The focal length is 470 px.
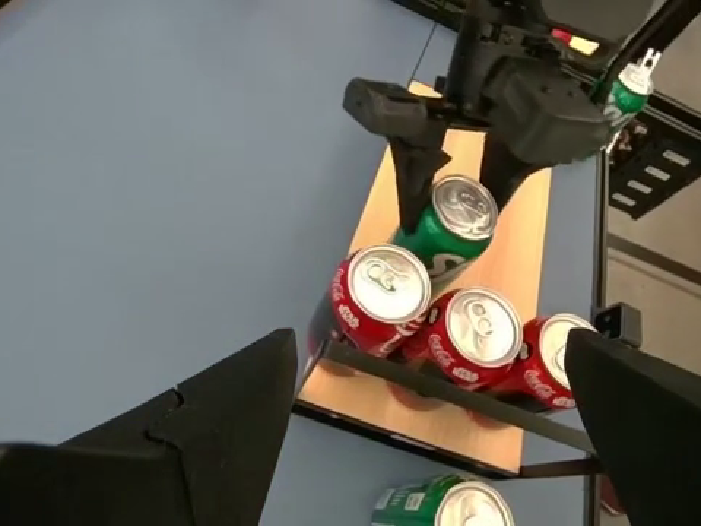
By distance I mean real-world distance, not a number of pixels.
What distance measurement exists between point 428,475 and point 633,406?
368 mm

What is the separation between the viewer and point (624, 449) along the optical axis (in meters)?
0.080

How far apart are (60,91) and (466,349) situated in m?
0.465

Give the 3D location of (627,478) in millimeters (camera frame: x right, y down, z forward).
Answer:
(50, 39, 80)

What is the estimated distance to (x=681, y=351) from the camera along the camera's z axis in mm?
1640

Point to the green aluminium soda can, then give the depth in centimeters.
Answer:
[450,221], 31.6 centimeters

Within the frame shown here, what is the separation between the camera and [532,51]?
26.8cm

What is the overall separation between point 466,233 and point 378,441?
20.5 cm

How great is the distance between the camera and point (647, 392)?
0.074 m

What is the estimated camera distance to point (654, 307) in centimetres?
170.6

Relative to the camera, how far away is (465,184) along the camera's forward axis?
1.100 ft

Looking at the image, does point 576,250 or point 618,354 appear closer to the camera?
point 618,354

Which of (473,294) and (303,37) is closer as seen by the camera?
(473,294)

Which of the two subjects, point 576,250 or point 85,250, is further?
point 576,250

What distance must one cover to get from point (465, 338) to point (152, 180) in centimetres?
33.9

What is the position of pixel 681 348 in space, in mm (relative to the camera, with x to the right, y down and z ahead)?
(1228, 318, 1647)

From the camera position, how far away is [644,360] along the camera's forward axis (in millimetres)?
81

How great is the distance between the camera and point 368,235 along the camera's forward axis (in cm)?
44.2
